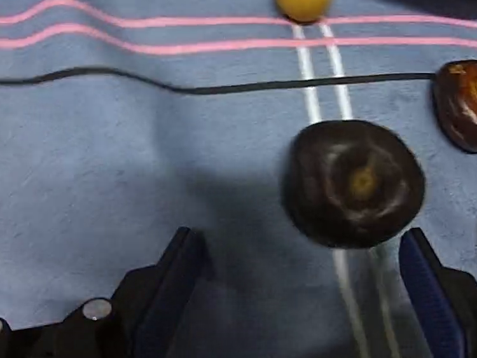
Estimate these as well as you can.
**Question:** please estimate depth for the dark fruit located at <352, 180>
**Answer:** around 0.124 m

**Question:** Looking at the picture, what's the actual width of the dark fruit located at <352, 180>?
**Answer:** around 0.049 m

